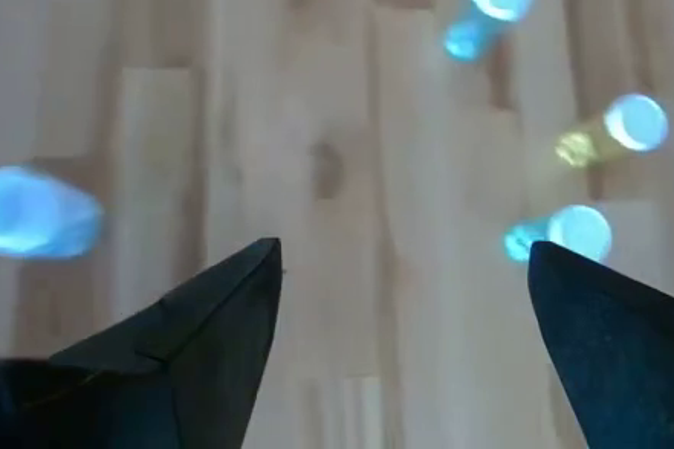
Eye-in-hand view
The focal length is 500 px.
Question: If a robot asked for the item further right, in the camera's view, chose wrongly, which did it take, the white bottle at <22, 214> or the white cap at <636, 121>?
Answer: the white bottle

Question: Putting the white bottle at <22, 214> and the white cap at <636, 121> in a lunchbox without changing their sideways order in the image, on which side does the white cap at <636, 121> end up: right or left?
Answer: right

